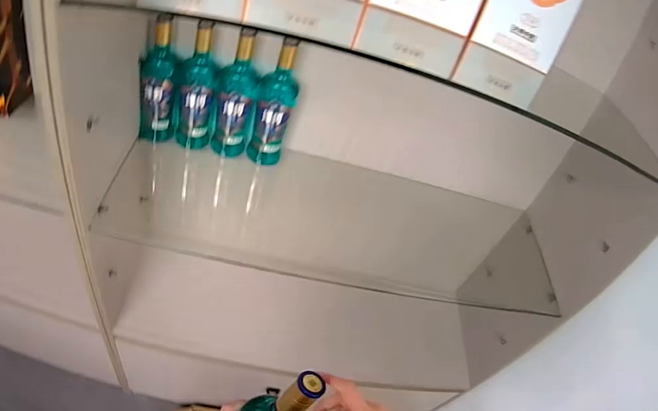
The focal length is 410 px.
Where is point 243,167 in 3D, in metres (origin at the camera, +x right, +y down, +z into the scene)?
(-0.188, -0.084, 0.887)

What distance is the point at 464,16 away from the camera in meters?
0.59

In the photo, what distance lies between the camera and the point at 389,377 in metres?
1.17

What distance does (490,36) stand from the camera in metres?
0.60

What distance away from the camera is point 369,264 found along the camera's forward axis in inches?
45.39

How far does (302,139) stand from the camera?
891 mm

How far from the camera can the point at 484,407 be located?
1012mm

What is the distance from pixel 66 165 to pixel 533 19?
2.552 ft

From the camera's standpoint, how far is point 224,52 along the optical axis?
0.73 metres

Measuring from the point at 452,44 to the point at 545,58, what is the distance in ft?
0.64

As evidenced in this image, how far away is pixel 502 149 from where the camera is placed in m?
0.95

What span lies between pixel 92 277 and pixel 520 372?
1039 millimetres

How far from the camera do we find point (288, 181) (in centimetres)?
95.0

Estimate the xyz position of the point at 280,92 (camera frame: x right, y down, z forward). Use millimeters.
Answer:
(-86, -211, 742)

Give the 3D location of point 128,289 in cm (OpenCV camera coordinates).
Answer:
(-49.2, 21.3, 91.6)
